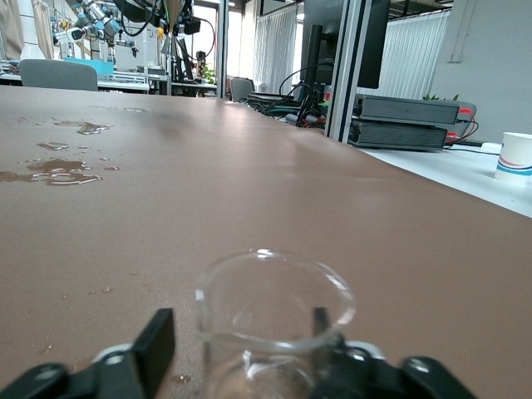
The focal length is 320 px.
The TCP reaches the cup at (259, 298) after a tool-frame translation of 0.2 inches right, 0.0 inches up and 0.9 inches forward.
